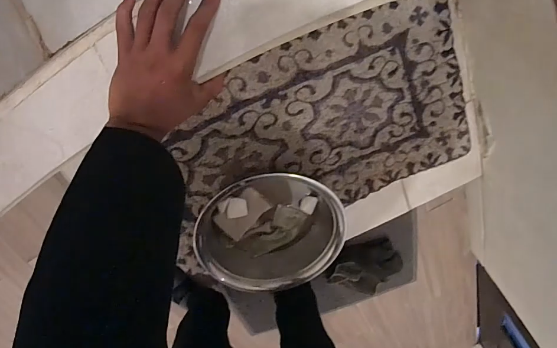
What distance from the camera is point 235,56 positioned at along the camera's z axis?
34.8cm

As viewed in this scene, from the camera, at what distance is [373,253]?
0.899 m

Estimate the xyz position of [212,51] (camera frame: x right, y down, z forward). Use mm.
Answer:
(-66, -119, 341)

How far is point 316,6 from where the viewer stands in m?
0.333

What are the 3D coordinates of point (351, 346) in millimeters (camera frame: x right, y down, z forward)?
(258, 641, 1227)

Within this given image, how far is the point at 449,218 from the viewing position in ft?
3.215

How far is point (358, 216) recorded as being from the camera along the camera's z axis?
0.759 m

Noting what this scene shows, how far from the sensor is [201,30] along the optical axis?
306mm

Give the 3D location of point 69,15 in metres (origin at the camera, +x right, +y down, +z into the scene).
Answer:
(-0.334, -0.246, 0.463)

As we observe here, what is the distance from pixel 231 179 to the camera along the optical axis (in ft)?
2.177

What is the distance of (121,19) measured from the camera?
12.12 inches

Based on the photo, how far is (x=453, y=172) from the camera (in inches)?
29.14
